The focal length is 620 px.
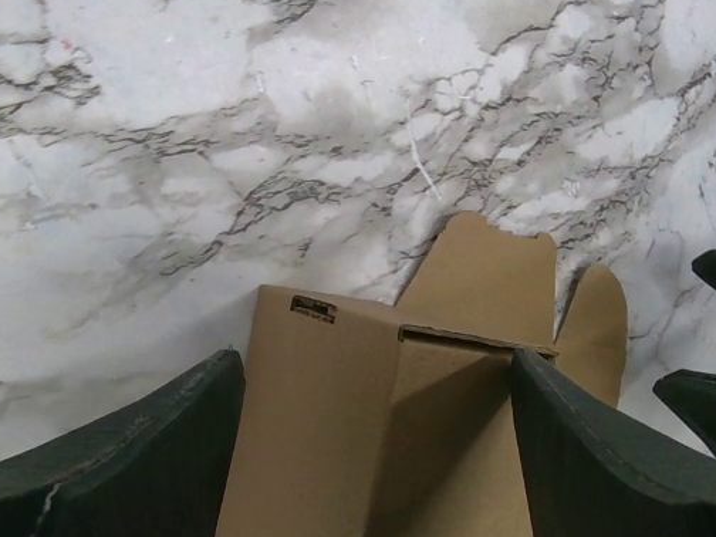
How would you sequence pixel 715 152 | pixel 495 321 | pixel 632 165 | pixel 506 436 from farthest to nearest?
pixel 715 152 → pixel 632 165 → pixel 495 321 → pixel 506 436

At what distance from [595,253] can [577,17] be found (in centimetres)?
10.6

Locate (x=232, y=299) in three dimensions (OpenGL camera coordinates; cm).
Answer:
(-4.1, -1.0, -20.7)

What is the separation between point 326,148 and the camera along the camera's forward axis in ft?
0.714

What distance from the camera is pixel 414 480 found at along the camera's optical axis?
0.421 ft

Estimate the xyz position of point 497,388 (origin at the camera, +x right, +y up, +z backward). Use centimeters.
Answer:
(3.3, -2.8, -14.1)

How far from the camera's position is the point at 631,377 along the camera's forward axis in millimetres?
305

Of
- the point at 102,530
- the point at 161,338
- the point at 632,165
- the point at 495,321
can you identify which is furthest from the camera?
the point at 632,165

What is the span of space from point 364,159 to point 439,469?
125 millimetres

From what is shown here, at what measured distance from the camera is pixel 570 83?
0.268 meters

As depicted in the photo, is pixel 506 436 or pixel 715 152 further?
pixel 715 152

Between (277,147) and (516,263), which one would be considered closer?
(277,147)

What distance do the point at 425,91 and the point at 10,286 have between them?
153mm

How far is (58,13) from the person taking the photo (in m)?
0.178

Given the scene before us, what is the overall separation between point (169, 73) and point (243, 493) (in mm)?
126

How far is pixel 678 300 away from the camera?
12.51 inches

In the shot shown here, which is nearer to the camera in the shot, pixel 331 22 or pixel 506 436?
pixel 506 436

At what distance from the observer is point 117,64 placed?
18.6cm

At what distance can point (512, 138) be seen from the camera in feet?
0.838

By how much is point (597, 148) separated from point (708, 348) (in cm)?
14.6

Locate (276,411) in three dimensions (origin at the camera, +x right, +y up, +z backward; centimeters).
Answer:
(-2.1, -3.8, -16.3)

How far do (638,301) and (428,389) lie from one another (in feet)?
0.706

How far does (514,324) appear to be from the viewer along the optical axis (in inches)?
10.23
